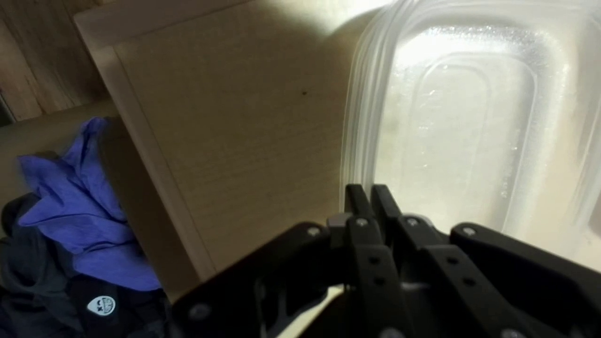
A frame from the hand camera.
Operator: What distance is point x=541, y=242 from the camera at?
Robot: approx. 10.6 inches
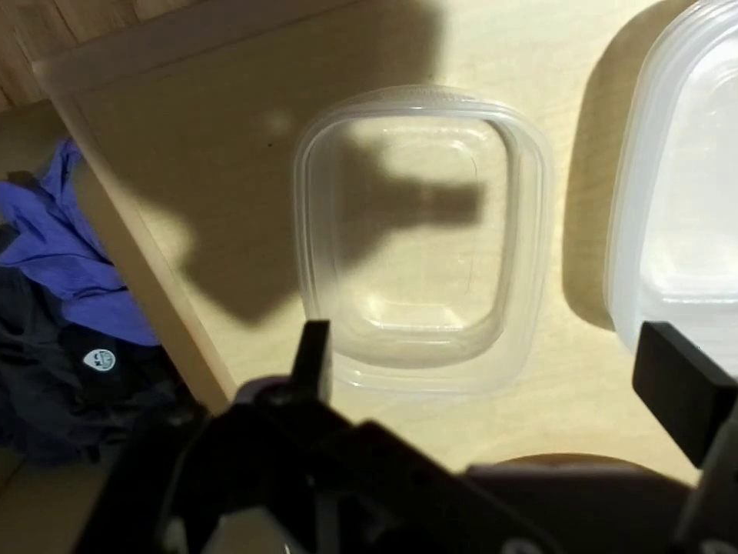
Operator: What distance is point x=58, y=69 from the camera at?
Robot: approx. 14.2 inches
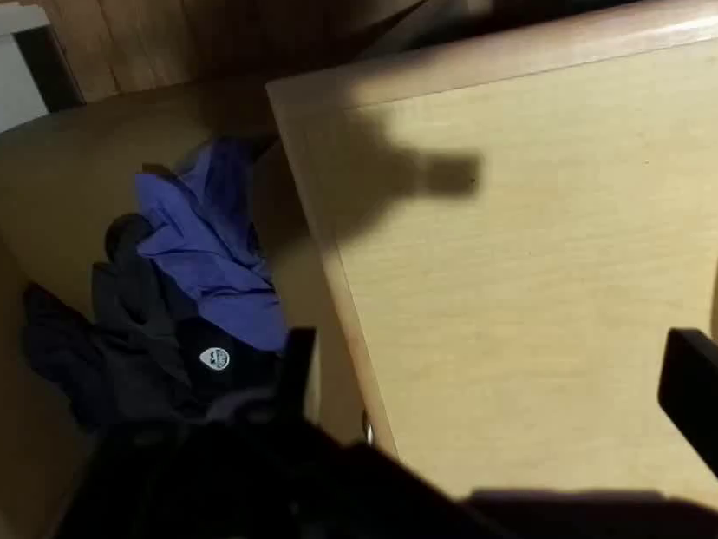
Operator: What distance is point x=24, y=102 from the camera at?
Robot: approx. 46.7 inches
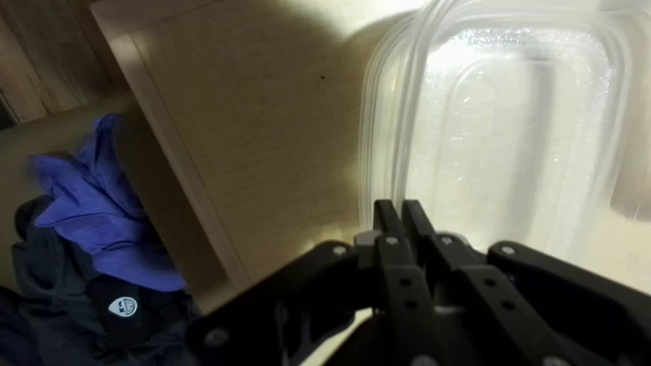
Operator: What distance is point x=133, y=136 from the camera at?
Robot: approx. 13.7 inches
